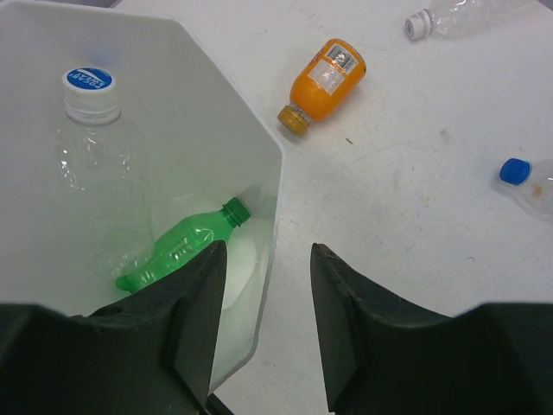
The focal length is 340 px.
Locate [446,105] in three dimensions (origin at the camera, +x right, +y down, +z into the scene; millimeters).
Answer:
(234, -138, 460)

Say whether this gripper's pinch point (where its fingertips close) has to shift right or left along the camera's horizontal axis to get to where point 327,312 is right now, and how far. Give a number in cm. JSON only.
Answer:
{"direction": "right", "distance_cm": 1.9}

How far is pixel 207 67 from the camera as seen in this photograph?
167 millimetres

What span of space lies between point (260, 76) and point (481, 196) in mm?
334

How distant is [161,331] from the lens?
63 millimetres

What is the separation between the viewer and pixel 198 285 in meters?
0.09

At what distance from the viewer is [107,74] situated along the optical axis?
7.62 inches

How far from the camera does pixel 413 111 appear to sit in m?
0.46

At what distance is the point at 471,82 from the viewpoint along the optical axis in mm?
466

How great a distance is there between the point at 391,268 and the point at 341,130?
19.0 centimetres

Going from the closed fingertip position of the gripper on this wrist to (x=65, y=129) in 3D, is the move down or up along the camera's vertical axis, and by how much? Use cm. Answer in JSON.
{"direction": "up", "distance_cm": 6.8}

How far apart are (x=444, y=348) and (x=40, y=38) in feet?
0.75

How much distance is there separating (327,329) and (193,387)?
42 millimetres

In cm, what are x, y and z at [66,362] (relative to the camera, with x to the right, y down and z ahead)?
(-2.5, 1.9, 4.0)

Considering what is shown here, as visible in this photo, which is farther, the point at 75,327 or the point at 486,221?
the point at 486,221

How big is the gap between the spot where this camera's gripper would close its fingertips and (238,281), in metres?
0.28

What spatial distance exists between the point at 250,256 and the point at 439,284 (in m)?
0.23

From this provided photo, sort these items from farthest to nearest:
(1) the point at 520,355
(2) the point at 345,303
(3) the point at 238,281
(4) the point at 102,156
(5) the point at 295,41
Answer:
(5) the point at 295,41
(3) the point at 238,281
(4) the point at 102,156
(2) the point at 345,303
(1) the point at 520,355

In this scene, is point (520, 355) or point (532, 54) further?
point (532, 54)

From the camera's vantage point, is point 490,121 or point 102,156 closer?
point 102,156

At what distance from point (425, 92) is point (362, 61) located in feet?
0.40

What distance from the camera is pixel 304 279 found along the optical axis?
418 mm

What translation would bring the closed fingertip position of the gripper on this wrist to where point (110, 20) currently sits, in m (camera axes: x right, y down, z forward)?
(-0.078, -0.110, 0.016)

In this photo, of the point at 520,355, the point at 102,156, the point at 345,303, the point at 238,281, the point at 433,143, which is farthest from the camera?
the point at 433,143

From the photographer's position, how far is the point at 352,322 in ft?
0.24

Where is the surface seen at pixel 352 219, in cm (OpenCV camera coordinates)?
(9.9, 1.6, 43.2)

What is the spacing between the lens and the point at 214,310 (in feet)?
0.39
